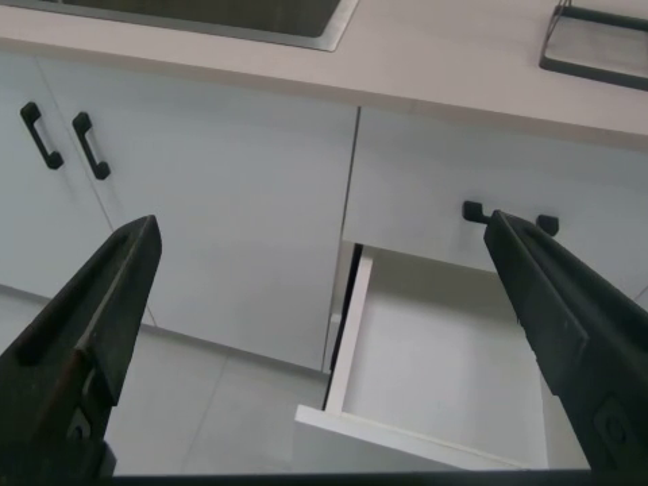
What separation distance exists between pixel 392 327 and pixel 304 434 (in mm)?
312

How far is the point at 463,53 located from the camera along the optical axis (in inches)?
20.72

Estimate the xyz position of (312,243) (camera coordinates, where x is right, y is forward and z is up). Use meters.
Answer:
(-0.020, 0.667, -0.001)

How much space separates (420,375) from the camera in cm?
71.0

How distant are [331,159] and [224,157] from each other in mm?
140

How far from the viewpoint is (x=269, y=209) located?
627mm

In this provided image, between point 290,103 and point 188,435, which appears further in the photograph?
point 188,435

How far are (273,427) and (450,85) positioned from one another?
2.711ft

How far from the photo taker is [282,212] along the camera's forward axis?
2.057 feet

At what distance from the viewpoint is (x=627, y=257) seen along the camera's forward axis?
0.560 meters

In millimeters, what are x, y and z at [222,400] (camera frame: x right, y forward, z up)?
(-244, 1025, -373)

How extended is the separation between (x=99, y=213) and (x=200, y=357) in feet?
1.652

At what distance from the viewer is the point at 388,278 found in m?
0.825

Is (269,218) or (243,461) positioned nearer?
(269,218)

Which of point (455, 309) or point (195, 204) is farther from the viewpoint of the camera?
point (455, 309)

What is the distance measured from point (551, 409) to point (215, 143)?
60.3 cm

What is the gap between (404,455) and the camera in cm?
46.5

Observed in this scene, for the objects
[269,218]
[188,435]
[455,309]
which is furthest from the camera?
[188,435]

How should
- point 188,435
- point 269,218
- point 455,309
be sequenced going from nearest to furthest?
point 269,218 < point 455,309 < point 188,435

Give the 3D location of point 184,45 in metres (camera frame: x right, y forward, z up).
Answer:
(-0.157, 0.481, 0.220)

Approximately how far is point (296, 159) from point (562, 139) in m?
0.285

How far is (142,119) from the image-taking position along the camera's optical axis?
54.4 centimetres

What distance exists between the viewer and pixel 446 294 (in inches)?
31.98
